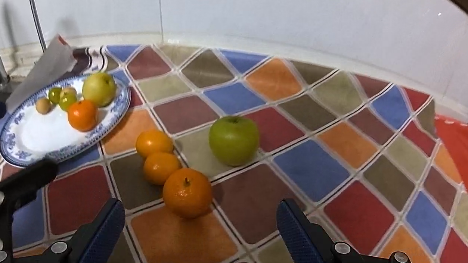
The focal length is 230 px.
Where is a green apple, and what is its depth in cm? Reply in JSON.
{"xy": [233, 134], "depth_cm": 20.6}
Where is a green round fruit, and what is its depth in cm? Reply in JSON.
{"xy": [55, 92], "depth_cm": 31.4}
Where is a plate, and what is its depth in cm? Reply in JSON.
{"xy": [32, 136], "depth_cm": 26.5}
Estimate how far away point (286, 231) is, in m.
0.10
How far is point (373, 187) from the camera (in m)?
0.20
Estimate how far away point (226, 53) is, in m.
0.35
